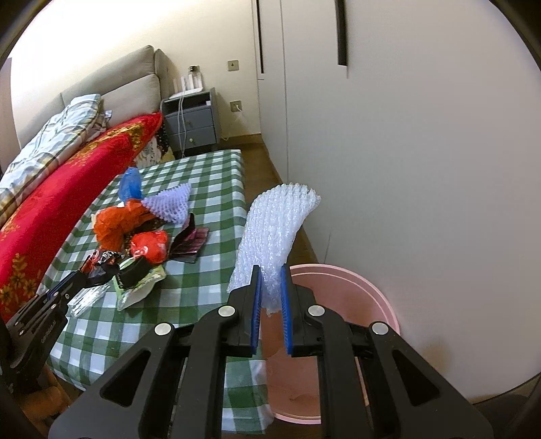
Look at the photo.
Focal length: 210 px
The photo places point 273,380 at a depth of 35.3 centimetres.
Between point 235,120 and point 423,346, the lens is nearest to point 423,346.
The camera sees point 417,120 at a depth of 16.2 centimetres.
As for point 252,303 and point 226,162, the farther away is point 226,162.
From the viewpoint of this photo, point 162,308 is 24.3 centimetres away.
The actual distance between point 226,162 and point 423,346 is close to 61.9 centimetres.
